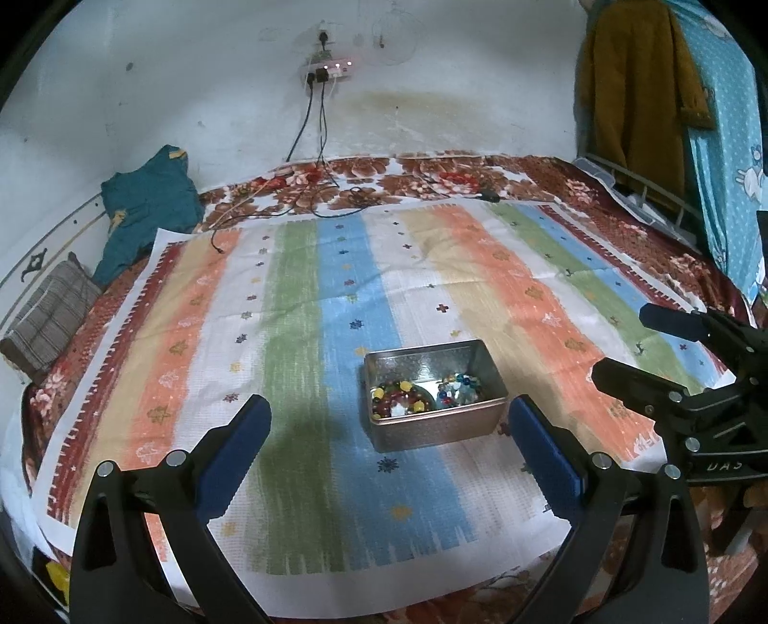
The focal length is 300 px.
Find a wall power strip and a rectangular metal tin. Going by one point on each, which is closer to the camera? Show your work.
Wall power strip: pixel (332, 68), depth ≈ 71.0 cm
Rectangular metal tin: pixel (434, 425), depth ≈ 26.8 cm
Comparison: 26.8 < 71.0
Answer: rectangular metal tin
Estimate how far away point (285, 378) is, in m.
0.363
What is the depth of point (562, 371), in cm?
36.2
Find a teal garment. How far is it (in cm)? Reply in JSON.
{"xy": [149, 207], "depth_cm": 65.6}
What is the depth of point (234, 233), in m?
0.708
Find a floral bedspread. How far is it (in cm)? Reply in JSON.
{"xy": [431, 178], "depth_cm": 92.8}
